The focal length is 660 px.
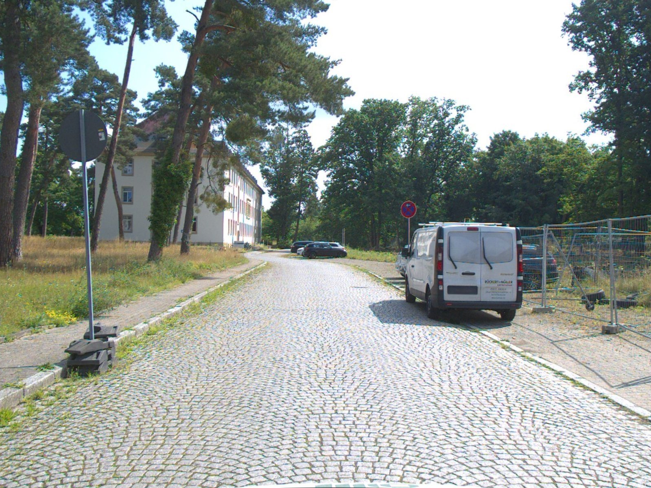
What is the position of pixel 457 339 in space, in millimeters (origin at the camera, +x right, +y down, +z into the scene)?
(2070, 1432, 10296)

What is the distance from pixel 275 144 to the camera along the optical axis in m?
57.3

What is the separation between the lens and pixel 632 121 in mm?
70213

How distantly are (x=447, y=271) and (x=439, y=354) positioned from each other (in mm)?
4694

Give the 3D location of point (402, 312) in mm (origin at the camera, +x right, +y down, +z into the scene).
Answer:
(1655, 1407, 14061)

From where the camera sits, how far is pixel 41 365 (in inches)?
292

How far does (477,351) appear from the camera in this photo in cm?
915

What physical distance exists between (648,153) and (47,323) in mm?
65305

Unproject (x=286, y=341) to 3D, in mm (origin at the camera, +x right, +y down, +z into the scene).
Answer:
(-567, 1358, 9602)

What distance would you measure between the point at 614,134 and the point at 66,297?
62710mm

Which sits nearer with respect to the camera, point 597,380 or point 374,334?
point 597,380

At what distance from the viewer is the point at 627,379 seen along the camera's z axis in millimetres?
7642

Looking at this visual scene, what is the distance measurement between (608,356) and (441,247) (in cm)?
484

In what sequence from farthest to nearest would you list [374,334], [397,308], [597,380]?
[397,308], [374,334], [597,380]

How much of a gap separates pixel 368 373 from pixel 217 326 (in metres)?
4.50

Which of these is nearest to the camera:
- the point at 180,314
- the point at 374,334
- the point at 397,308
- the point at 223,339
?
the point at 223,339

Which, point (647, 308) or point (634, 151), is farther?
point (634, 151)

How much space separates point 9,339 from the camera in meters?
9.10

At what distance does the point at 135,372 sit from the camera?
7.52 meters

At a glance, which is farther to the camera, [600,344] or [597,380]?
[600,344]

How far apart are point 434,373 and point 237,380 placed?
2.23 meters

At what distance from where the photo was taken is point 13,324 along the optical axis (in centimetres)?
957

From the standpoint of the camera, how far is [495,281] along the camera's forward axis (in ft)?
43.9
